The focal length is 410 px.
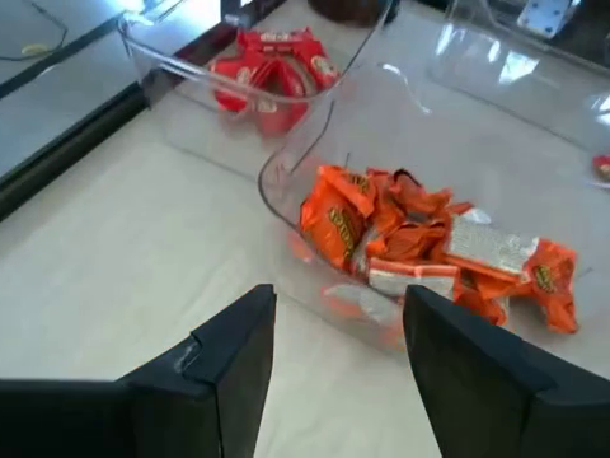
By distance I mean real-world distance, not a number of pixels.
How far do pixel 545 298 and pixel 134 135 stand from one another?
1.225 feet

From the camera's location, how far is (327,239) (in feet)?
0.983

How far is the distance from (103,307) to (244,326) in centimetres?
25.0

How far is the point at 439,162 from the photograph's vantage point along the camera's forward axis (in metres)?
0.415

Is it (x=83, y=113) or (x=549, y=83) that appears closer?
(x=83, y=113)

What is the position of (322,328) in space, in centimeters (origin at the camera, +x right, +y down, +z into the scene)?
(1.2, 7.3, 30.1)

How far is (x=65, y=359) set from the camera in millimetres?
264

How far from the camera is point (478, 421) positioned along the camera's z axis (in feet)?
0.227

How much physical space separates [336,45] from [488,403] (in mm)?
505

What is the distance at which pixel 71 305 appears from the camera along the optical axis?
28.4 centimetres

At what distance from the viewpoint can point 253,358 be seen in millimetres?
79

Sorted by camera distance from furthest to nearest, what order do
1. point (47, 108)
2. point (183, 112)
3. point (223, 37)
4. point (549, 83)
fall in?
point (47, 108)
point (549, 83)
point (223, 37)
point (183, 112)

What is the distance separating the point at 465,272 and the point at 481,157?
0.173 m

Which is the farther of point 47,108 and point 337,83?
point 47,108

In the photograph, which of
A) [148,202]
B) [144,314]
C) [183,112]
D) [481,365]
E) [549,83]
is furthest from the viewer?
[549,83]

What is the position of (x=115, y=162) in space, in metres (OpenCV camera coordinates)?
(-0.170, -0.059, 0.359)

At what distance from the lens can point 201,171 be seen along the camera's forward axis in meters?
0.366

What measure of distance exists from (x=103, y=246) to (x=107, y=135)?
11.7 cm

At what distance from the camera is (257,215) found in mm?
348

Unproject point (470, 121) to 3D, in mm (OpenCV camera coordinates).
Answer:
(180, -117, 456)

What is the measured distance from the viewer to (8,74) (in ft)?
5.227

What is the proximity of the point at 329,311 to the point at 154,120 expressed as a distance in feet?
0.818

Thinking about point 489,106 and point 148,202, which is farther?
point 489,106
